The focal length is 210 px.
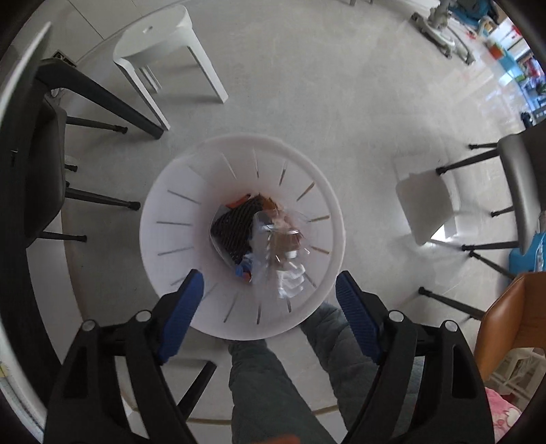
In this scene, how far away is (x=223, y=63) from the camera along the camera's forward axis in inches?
31.04

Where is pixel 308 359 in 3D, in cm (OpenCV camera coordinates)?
(16.4, 56.5, 73.1)

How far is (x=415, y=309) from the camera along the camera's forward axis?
73.1 cm

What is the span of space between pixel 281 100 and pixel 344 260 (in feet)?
2.268

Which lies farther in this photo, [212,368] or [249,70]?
[249,70]

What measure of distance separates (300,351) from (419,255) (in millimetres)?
652

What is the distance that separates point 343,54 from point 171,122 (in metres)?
0.921

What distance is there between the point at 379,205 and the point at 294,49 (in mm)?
859

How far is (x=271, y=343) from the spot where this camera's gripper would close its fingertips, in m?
0.749

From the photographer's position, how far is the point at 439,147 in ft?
2.480

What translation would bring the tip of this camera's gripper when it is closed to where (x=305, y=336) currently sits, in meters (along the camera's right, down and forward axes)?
(0.144, 0.411, 0.605)

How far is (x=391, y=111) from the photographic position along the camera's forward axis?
766 millimetres

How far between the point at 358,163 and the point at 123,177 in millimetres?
1014

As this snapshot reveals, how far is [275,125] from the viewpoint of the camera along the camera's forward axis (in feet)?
2.522

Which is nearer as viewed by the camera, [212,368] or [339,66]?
[212,368]

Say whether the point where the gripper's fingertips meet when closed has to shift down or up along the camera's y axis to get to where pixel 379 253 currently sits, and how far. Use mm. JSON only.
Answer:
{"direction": "down", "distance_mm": 87}

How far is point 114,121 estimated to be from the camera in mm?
773

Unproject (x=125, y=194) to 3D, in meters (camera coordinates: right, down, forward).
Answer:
(-0.635, -0.128, 0.769)

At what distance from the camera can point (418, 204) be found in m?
0.748

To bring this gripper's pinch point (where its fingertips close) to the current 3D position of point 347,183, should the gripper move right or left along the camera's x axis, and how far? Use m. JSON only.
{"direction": "right", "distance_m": 0.299}

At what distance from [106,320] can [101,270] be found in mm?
271

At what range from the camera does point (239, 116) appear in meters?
0.773

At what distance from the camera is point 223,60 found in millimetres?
789

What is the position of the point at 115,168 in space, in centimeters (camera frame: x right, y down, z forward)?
(-71.9, -25.6, 77.5)
